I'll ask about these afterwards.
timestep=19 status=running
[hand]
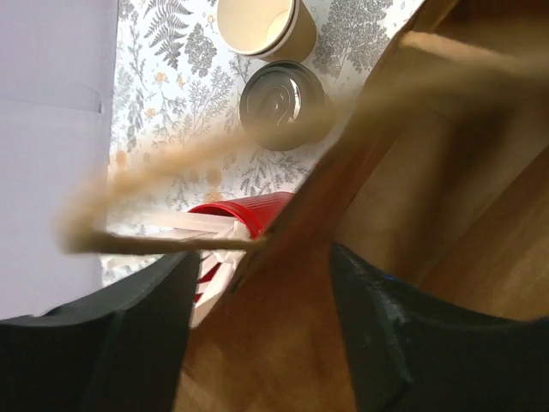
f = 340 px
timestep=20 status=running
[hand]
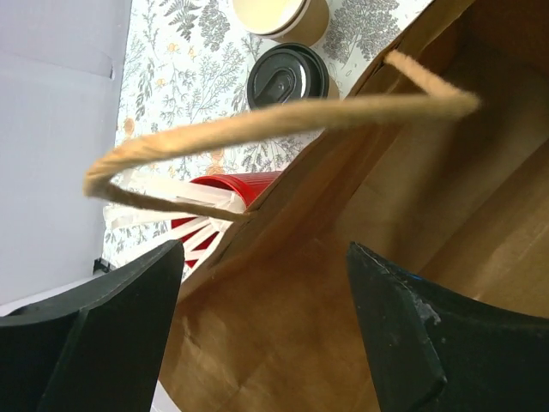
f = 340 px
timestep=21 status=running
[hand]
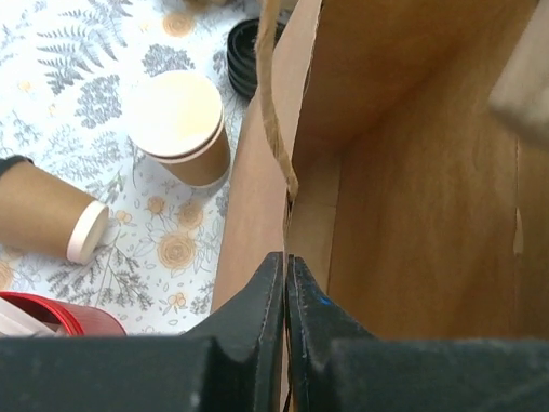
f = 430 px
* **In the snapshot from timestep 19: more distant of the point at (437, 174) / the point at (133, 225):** The point at (133, 225)
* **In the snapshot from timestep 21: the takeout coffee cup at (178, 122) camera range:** 386 millimetres
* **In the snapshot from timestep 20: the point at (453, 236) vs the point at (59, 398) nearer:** The point at (59, 398)
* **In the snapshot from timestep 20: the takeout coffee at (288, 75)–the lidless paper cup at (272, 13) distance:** 65 millimetres
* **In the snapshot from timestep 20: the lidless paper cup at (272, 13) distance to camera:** 331 millimetres
